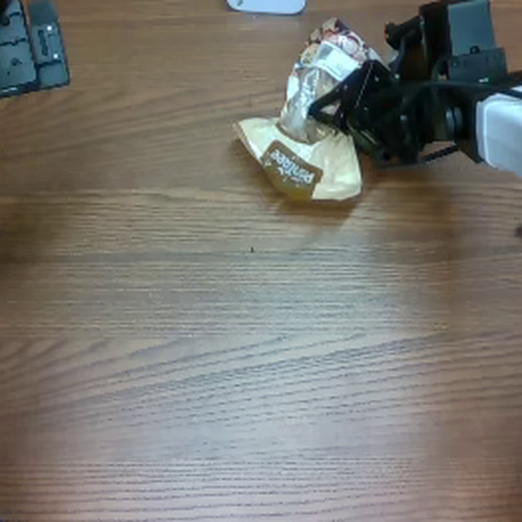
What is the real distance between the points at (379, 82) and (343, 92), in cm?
5.7
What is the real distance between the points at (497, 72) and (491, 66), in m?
0.007
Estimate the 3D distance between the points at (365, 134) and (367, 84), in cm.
4.8
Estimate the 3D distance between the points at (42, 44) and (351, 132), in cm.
34.5
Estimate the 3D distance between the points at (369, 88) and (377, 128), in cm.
3.9
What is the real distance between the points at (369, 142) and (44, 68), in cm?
36.2
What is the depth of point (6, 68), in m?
0.648
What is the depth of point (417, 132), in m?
0.845
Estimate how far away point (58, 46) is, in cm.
66.9
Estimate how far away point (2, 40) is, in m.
0.649
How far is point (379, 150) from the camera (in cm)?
90.3
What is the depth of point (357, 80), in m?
0.892
